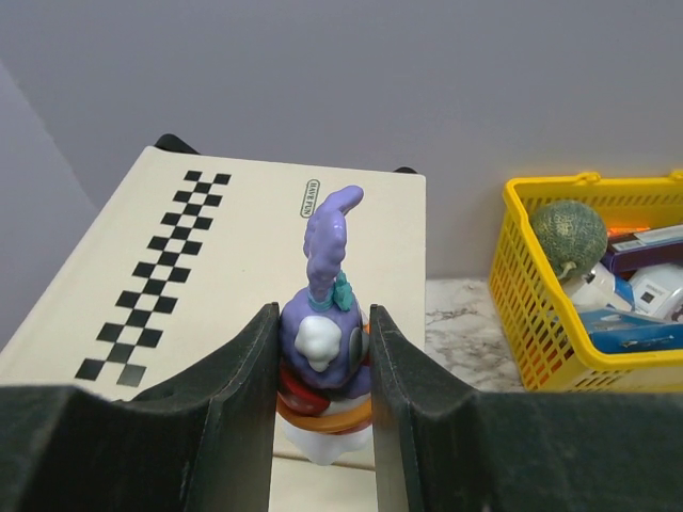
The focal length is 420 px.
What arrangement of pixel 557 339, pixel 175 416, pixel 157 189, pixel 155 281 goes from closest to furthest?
pixel 175 416
pixel 155 281
pixel 157 189
pixel 557 339

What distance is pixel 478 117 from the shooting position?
57.5cm

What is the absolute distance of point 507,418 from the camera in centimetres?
3.2

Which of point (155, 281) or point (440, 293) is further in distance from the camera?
point (440, 293)

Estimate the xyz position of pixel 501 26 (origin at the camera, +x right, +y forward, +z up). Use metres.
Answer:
(0.184, 0.485, 0.275)

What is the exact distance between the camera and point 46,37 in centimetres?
44.6

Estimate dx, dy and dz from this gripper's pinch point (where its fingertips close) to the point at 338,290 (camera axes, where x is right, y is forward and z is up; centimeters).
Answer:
(0.5, -2.2, 1.0)

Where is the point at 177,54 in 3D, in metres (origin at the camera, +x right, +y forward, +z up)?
(-0.191, 0.474, 0.236)

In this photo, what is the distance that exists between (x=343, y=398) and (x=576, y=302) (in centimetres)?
63.9

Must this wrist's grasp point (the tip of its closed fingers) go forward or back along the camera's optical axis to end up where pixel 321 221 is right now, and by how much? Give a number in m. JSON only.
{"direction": "back", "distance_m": 0.040}

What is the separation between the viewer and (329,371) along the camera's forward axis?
0.128 metres

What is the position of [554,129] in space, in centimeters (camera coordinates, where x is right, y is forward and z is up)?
(30.3, 59.8, 19.0)

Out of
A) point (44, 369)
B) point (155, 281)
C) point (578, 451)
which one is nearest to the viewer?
point (578, 451)

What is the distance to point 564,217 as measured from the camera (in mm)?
615

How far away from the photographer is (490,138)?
1.969 feet

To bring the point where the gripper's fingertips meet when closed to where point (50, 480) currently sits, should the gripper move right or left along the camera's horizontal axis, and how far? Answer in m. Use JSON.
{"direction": "left", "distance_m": 0.020}

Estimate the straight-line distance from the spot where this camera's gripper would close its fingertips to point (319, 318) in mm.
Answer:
23

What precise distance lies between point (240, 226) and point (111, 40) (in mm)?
316

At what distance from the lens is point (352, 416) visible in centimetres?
13.9

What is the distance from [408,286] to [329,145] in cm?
36.4

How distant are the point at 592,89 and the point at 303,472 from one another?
599mm

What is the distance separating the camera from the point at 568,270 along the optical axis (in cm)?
62.9

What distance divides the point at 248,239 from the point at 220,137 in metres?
0.313

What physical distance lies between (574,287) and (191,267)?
604 mm

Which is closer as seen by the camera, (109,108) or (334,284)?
(334,284)

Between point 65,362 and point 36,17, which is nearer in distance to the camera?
point 65,362

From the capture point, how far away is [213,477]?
6.9 cm
